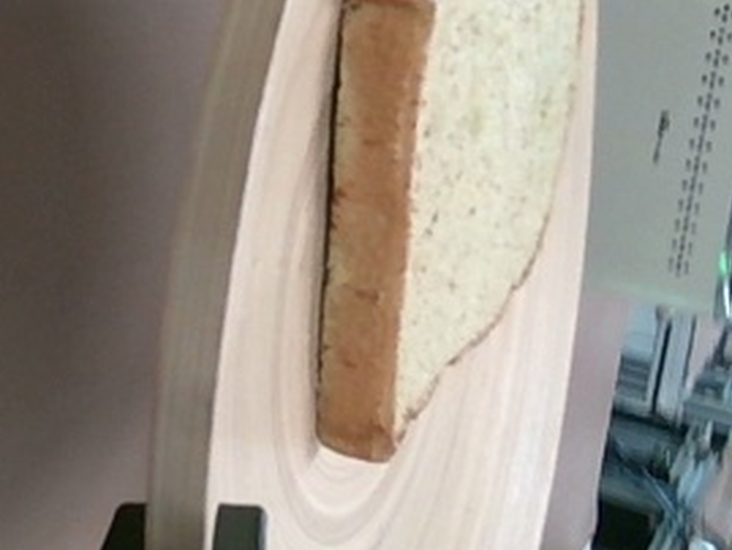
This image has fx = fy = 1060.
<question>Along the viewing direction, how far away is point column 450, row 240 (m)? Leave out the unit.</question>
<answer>0.238</answer>
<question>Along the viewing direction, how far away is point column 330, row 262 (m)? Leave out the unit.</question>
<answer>0.215</answer>
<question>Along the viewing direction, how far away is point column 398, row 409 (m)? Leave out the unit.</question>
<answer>0.231</answer>
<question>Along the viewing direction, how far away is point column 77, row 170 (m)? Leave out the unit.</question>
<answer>0.361</answer>
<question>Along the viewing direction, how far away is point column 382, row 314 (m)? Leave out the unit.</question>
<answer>0.219</answer>
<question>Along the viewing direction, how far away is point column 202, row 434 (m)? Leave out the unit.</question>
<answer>0.135</answer>
